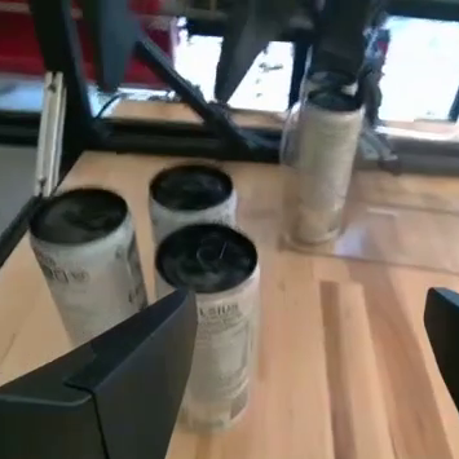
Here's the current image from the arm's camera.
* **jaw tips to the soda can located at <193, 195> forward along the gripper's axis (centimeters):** 15.9
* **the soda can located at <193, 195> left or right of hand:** left
